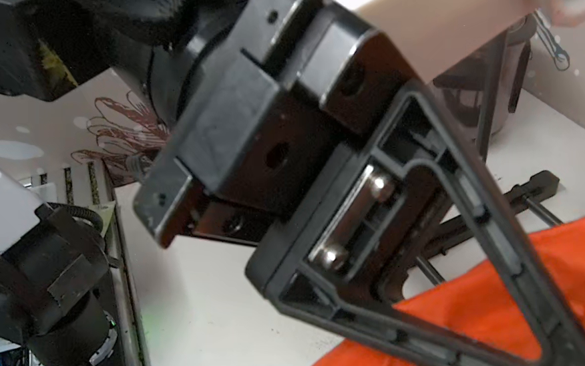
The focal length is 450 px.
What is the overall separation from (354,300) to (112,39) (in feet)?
0.432

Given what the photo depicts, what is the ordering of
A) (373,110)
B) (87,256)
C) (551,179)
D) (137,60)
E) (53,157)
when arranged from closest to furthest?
1. (373,110)
2. (137,60)
3. (87,256)
4. (551,179)
5. (53,157)

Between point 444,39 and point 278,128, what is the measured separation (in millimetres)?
62

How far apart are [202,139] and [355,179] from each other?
0.123 feet

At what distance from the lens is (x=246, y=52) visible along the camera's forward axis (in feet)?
0.357

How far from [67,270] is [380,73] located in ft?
1.194

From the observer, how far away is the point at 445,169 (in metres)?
0.105

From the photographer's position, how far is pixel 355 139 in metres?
0.116

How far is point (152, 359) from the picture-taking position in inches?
18.39

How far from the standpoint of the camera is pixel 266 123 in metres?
0.105

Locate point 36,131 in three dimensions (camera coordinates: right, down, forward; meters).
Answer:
(-0.328, -0.060, 0.679)

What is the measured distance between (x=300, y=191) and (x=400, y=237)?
0.097 feet

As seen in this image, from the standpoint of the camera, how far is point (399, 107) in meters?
0.107

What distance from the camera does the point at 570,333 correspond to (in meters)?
0.087

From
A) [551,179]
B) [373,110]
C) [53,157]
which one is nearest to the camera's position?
[373,110]

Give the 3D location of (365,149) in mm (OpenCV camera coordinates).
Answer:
(19, -8, 112)

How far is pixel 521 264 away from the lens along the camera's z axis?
9.5 centimetres

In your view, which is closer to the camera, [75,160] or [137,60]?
[137,60]

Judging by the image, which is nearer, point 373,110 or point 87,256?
point 373,110

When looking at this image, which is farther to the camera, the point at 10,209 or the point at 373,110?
the point at 10,209

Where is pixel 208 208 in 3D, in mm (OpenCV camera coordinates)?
(-19, 6, 114)

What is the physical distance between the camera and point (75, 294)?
0.407 meters

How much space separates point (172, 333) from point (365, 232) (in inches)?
16.40
